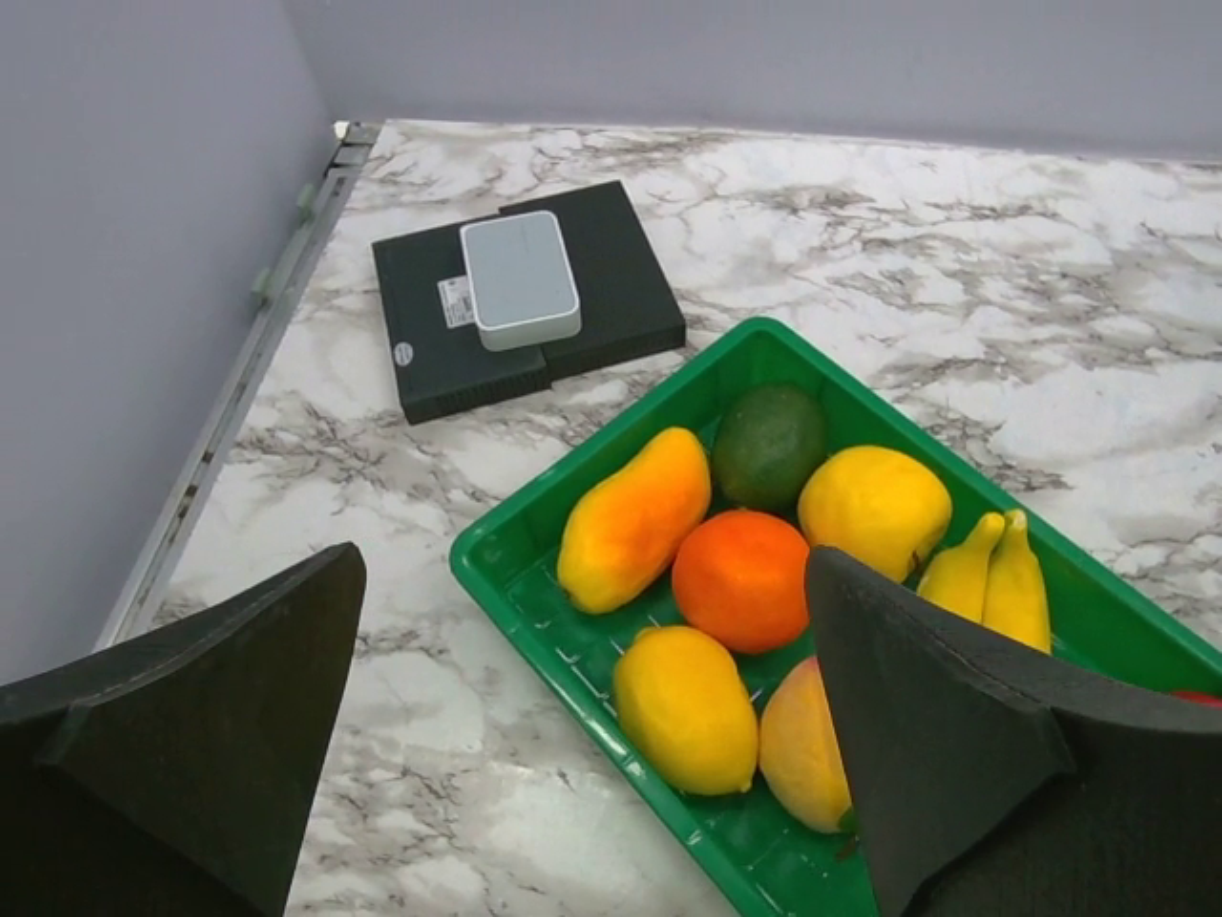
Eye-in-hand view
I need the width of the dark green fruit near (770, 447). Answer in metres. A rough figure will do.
0.06 meters

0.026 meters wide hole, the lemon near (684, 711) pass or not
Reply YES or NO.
NO

